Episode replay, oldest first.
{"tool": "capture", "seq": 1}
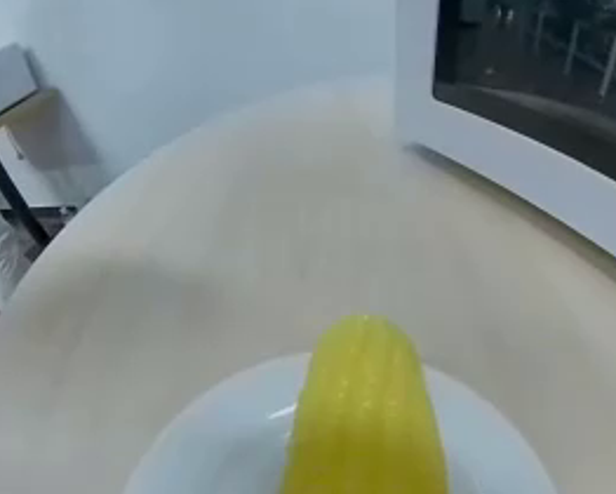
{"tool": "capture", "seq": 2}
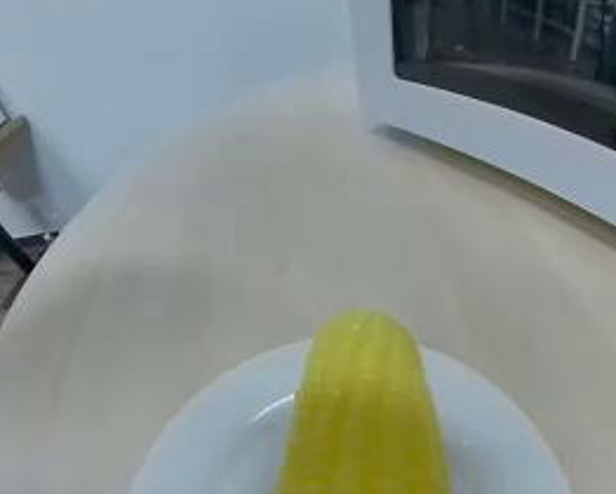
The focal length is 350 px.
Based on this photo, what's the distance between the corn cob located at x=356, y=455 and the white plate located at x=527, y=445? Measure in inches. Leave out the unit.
2.3

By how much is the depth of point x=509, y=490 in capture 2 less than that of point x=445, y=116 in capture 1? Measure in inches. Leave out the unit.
6.7

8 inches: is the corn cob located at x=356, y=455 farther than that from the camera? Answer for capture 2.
No.

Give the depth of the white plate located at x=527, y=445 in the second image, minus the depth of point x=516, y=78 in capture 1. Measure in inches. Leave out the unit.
-4.0

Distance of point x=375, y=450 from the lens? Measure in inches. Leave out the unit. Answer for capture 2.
3.4

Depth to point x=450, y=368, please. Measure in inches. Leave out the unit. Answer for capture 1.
5.4

